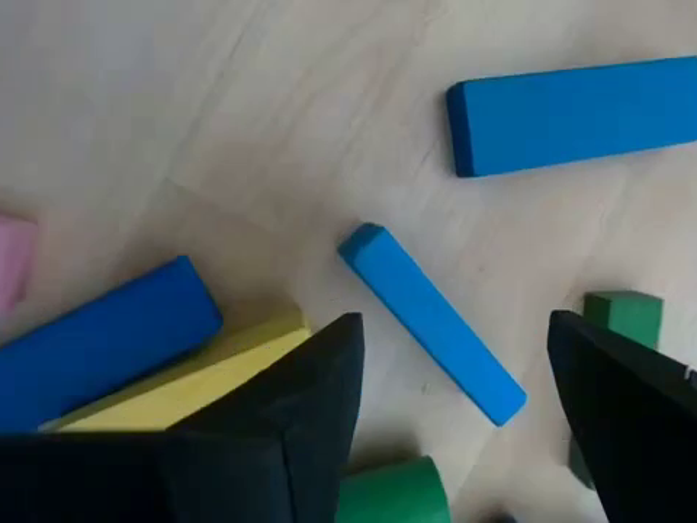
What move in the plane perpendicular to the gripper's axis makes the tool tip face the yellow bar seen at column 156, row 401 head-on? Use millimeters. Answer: 78 millimetres left and 24 millimetres down.
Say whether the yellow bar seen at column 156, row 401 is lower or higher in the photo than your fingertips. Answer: In the photo, the yellow bar seen at column 156, row 401 appears lower than the fingertips.
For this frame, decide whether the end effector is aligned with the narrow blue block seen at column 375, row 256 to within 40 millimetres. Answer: Yes.
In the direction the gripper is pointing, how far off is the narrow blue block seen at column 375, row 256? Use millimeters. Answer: 36 millimetres or so.
